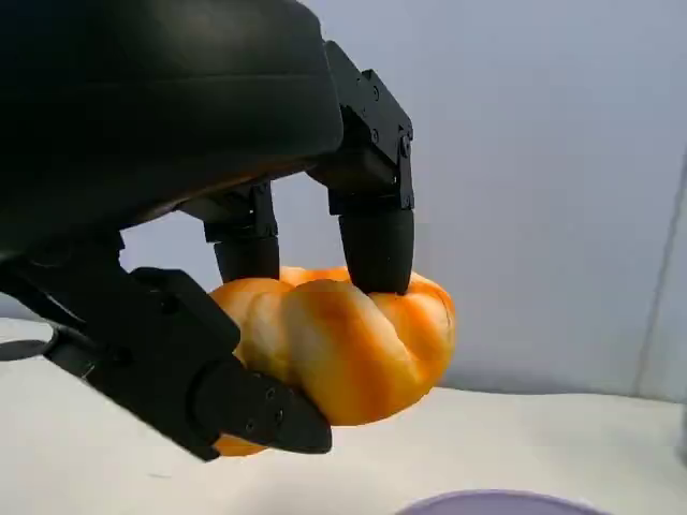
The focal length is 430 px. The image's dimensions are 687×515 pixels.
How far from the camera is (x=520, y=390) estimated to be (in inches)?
16.13

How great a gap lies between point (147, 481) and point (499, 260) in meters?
0.319

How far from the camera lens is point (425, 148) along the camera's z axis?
374 mm

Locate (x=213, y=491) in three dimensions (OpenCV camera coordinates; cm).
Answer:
(-8.2, 14.0, 25.2)

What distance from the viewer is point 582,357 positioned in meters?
0.388

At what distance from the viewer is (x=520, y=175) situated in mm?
363

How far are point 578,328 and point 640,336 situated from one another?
0.056 m

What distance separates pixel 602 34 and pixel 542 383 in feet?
1.018

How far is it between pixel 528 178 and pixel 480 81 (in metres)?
0.093

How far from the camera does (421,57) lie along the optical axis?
1.192 feet

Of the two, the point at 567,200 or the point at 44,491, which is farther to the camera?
the point at 567,200

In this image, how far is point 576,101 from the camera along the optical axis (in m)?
0.344

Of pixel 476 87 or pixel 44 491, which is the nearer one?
pixel 44 491

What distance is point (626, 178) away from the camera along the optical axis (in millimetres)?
350

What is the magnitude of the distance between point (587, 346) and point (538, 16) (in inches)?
11.43

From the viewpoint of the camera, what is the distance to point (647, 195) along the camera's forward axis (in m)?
0.352

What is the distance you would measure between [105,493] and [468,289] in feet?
1.031

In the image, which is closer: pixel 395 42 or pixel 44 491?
pixel 44 491

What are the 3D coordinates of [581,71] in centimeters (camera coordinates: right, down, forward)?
(19.0, -15.5, 34.3)

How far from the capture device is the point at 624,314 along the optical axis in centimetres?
37.4

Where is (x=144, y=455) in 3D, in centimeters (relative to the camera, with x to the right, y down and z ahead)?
(-13.7, 13.2, 28.1)
